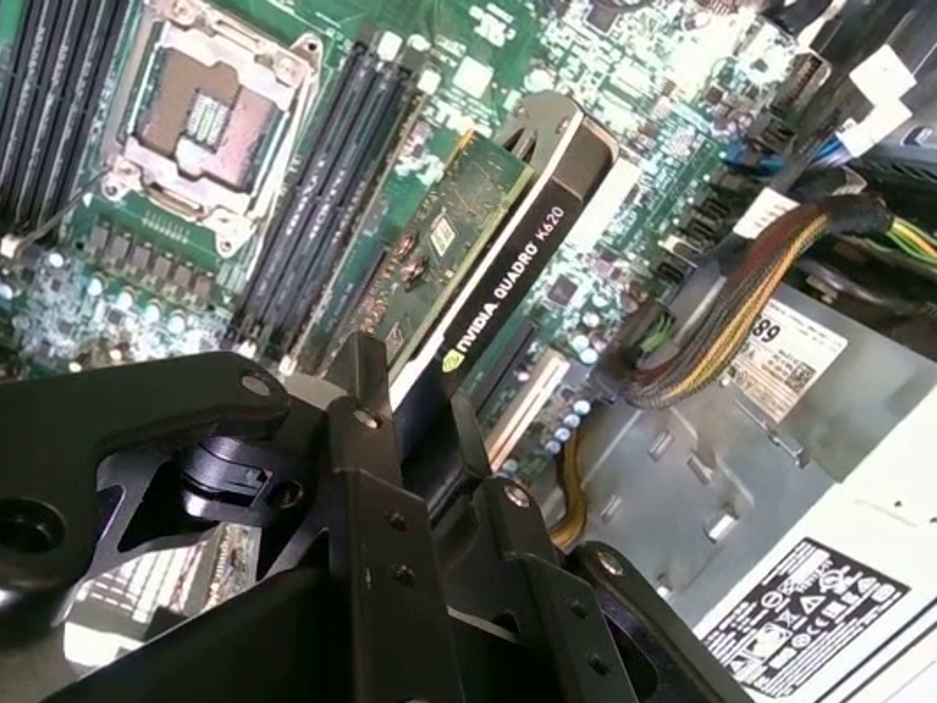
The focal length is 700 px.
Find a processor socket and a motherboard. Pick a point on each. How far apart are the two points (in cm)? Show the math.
Processor socket: at (211, 106), depth ≈ 29.6 cm
Motherboard: at (246, 176), depth ≈ 30.9 cm
Offset across the image ≈ 2.9 cm
Depth offset = 30.9 − 29.6 = 1.3 cm
Total distance = √(offset across the image² + depth offset²) = √(2.9² + 1.3²) = 3.2 cm
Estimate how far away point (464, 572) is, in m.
0.11
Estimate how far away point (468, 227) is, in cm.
14.5
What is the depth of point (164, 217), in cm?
31.8
